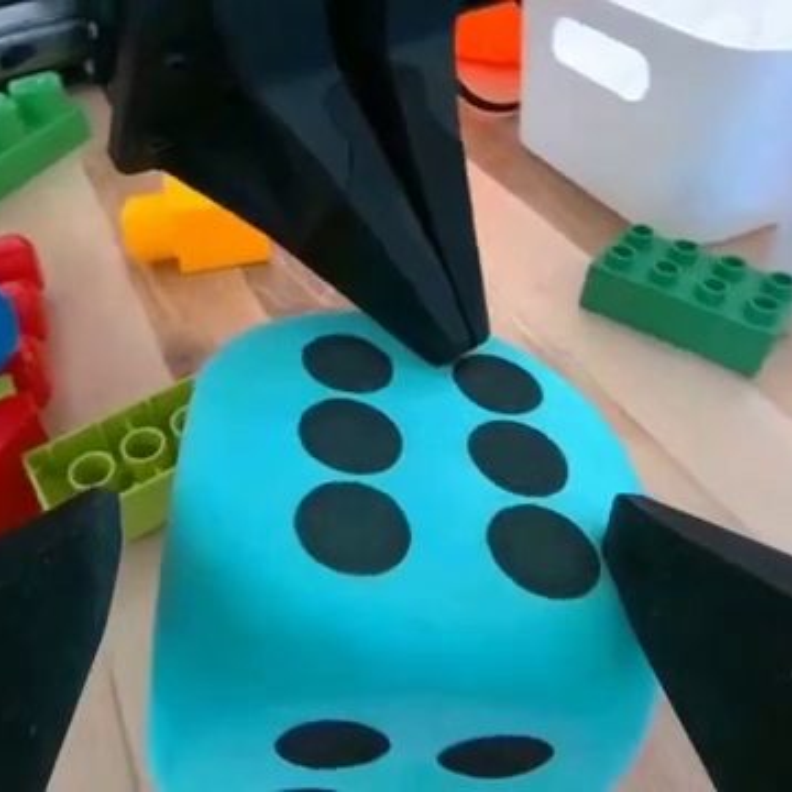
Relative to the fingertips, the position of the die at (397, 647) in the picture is lower.
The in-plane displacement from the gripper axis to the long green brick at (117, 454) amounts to 7 cm left and 4 cm down.
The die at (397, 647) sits 10 cm from the camera.
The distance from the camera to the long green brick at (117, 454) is 22 cm.
